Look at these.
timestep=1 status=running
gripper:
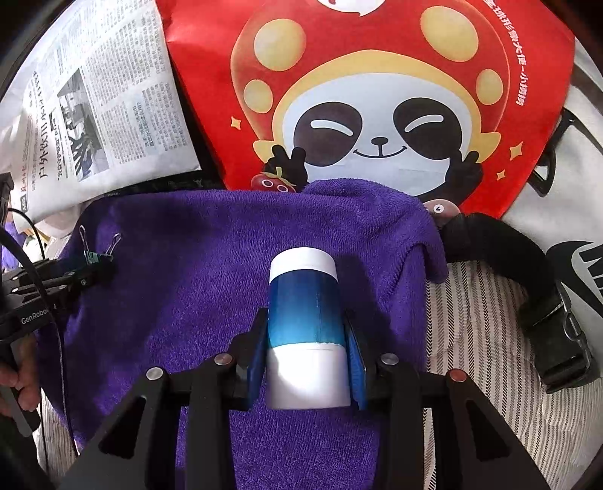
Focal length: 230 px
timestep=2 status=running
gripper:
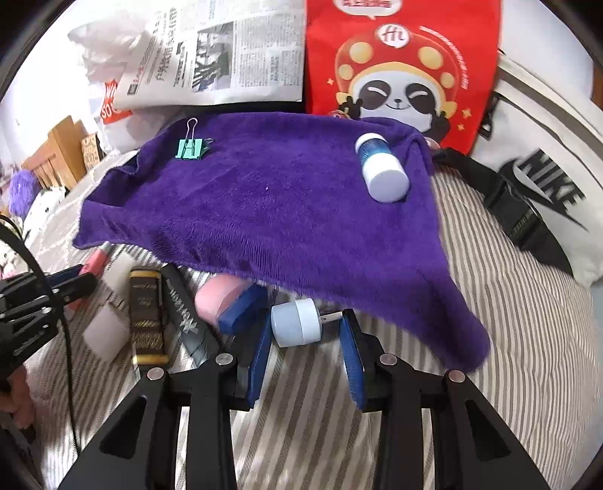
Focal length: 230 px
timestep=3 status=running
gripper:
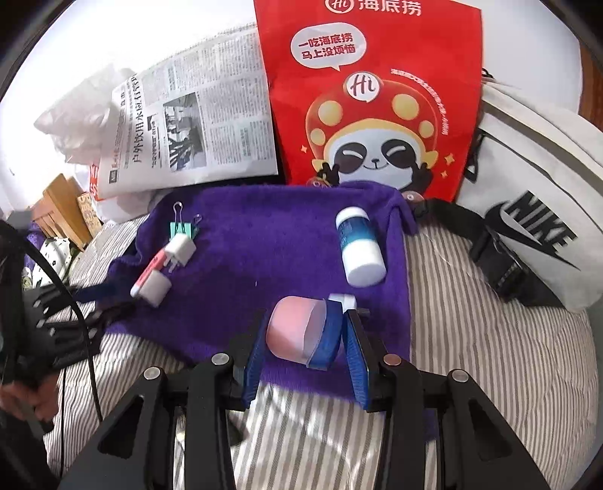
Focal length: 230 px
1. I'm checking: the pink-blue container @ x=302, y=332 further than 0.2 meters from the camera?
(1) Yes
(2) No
(2) No
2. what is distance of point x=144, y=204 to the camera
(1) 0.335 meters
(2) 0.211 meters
(1) 0.335 meters
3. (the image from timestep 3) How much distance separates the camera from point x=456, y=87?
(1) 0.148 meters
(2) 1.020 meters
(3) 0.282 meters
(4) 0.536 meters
(1) 0.148 meters
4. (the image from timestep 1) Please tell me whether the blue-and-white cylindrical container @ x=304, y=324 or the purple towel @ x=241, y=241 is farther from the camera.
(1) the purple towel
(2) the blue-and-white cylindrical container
(1) the purple towel
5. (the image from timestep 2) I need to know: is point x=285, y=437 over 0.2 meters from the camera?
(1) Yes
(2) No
(2) No
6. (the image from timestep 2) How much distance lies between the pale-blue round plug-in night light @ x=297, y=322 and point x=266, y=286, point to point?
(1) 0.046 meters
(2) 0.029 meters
(1) 0.046 meters
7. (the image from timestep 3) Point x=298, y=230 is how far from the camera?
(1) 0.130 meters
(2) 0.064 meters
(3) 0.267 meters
(3) 0.267 meters
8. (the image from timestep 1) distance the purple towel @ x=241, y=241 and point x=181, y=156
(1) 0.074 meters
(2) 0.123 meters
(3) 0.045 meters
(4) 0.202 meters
(1) 0.074 meters
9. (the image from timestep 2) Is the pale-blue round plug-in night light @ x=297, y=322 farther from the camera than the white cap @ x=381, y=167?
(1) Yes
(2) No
(2) No
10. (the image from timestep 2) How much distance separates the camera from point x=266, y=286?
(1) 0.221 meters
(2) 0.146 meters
(2) 0.146 meters
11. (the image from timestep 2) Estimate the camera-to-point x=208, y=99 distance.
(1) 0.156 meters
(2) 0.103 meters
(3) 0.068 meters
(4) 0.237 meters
(4) 0.237 meters
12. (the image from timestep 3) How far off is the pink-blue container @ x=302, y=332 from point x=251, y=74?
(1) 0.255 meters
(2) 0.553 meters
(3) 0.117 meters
(1) 0.255 meters
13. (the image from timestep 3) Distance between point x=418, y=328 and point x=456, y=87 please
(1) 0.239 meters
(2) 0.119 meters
(1) 0.239 meters
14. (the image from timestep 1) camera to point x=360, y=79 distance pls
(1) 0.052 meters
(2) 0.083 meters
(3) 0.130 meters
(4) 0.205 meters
(2) 0.083 meters
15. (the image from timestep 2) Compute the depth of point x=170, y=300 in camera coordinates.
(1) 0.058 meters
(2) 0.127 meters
(2) 0.127 meters
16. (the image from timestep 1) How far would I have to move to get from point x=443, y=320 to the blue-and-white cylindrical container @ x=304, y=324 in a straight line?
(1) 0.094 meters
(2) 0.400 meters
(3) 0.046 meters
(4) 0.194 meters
(1) 0.094 meters
